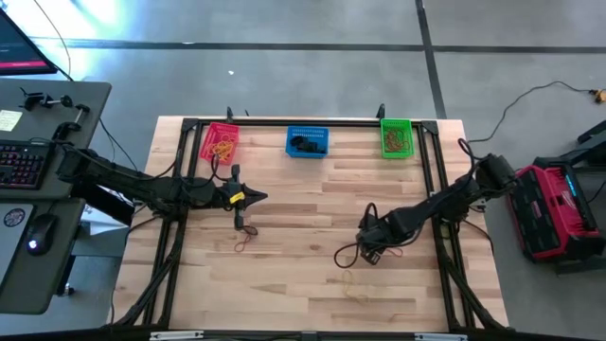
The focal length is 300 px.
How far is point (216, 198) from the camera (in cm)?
80.7
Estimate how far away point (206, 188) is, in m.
0.736
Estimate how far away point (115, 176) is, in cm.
73.4
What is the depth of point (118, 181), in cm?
74.2
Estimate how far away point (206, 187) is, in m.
0.737
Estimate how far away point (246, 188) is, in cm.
84.2
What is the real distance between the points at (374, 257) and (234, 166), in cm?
49.0
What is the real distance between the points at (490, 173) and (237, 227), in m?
0.629
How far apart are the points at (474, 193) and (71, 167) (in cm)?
94.8
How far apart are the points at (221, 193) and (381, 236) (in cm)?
44.3
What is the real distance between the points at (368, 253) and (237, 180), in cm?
44.4
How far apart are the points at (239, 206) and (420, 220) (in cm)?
47.0
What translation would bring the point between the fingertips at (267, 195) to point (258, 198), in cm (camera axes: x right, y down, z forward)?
-2.2, 0.6, -2.0
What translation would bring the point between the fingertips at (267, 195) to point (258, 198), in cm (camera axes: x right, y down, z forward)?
-2.4, 0.6, -2.1
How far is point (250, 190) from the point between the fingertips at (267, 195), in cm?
5.4
